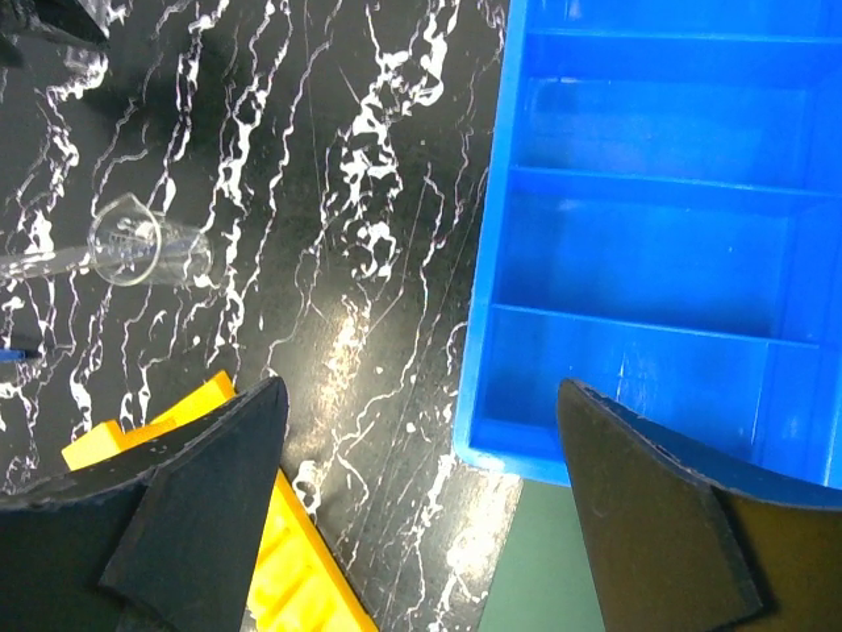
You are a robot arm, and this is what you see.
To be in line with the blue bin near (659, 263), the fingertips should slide 16.0 centimetres right.
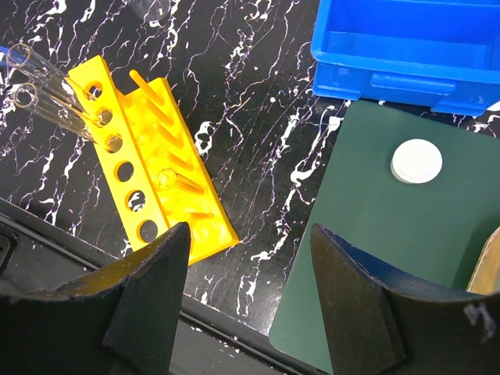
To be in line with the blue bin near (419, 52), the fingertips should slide 19.8 centimetres right.
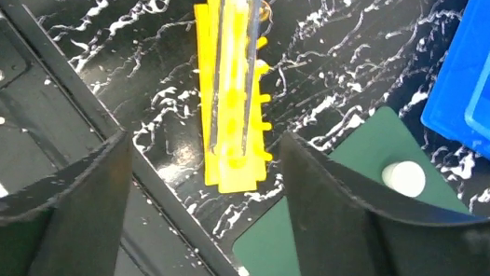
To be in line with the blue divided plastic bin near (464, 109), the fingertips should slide 32.0 centimetres right.
